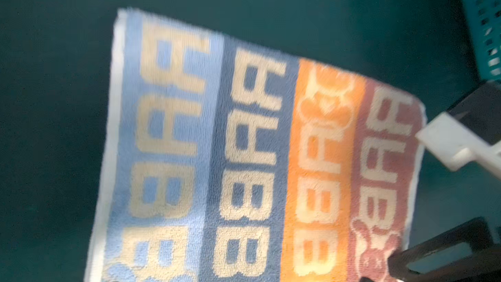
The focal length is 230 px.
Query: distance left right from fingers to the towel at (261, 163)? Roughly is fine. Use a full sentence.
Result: The horizontal offset in the image from the tool tip to the towel at (261, 163) is 2 centimetres right.
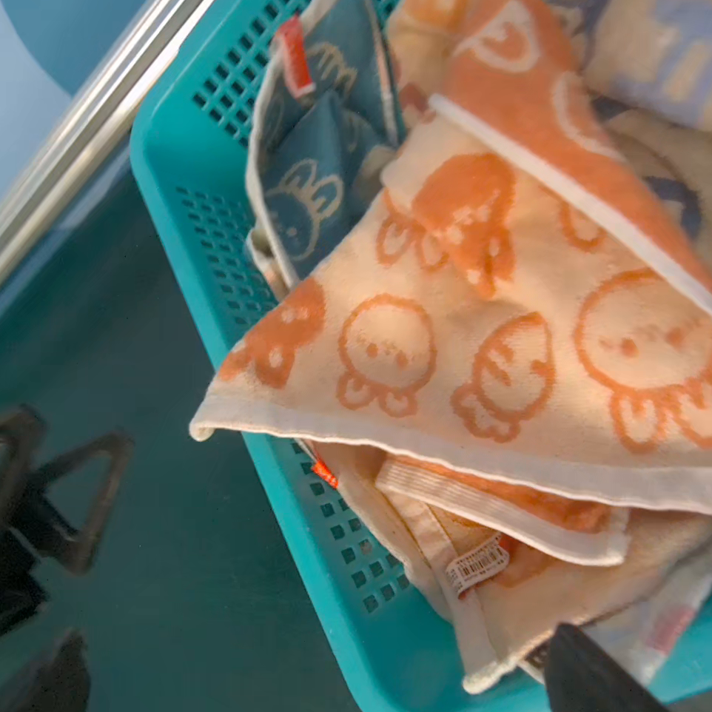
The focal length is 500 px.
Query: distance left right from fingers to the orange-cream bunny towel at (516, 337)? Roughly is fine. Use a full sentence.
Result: The horizontal offset in the image from the tool tip to the orange-cream bunny towel at (516, 337) is 10 centimetres right.
